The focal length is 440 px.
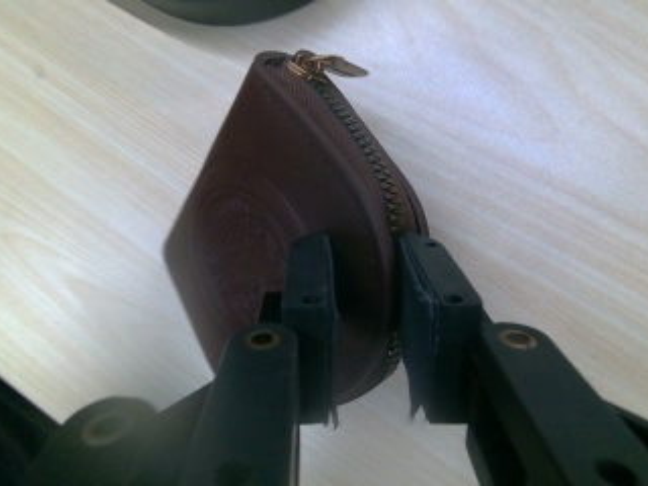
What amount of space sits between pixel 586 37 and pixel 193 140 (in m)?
0.15

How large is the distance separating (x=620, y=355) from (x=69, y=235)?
9.53 inches

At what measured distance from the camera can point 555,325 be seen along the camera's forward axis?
169 millimetres

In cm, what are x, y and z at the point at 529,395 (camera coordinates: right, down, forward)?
(2.7, 2.0, 5.7)

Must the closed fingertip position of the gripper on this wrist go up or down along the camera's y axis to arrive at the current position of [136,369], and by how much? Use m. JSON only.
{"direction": "down", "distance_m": 0.055}

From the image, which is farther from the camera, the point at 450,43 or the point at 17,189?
the point at 17,189

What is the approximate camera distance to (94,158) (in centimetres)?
20.0

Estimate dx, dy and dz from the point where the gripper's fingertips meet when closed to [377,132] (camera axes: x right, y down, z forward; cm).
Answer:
(1.2, -4.9, 5.9)

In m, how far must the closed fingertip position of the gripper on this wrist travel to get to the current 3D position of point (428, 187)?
0.07

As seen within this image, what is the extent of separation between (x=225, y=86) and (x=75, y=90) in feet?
0.24

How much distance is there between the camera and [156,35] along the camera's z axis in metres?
0.18

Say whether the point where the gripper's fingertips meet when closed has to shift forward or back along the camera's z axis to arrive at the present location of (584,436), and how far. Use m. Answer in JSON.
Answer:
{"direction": "back", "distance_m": 0.062}

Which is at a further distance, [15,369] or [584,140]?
[15,369]

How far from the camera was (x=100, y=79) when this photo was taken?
193 millimetres

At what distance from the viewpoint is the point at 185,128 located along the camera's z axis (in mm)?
188

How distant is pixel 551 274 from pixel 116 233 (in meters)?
0.19

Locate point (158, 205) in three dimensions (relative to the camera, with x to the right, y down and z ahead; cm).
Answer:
(-7.4, -1.7, 19.6)

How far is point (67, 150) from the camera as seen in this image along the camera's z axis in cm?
20.2

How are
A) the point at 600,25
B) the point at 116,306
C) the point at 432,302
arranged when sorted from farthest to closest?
the point at 116,306 > the point at 600,25 > the point at 432,302

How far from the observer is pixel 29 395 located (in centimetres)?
22.8

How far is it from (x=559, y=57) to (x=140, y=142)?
0.558ft

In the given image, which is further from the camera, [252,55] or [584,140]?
[252,55]

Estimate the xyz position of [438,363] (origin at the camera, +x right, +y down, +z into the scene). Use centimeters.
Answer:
(2.0, 2.1, 7.7)

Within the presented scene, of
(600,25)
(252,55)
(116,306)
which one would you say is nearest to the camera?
(600,25)

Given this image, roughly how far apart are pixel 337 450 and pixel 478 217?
120 mm

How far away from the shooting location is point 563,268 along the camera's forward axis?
0.542 feet

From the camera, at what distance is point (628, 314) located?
0.16 meters
